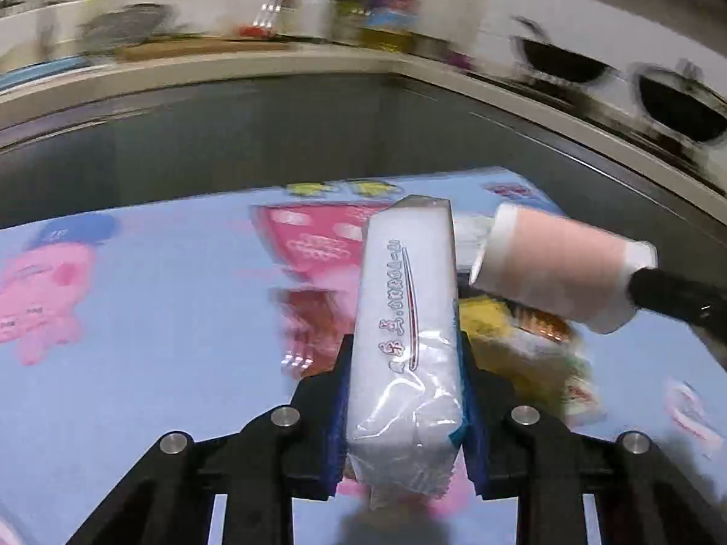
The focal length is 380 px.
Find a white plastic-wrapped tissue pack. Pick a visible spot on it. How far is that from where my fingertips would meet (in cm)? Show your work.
Where the fingertips would meet: at (402, 344), depth ≈ 13.1 cm
White plastic-wrapped tissue pack: at (409, 310), depth ≈ 11.0 cm
Ahead = object depth - fingertip depth = 11.0 - 13.1 = -2.1 cm
Right of the fingertips ≈ 0.2 cm
Down from the fingertips ≈ -1.6 cm
Total distance = √(ahead² + right² + down²) = √((-2.1)² + 0.2² + (-1.6)²) = 2.6 cm
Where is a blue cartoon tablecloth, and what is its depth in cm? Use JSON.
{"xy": [131, 347], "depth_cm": 22.9}
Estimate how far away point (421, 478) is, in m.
0.093
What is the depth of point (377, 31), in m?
1.067
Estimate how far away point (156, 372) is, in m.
0.221
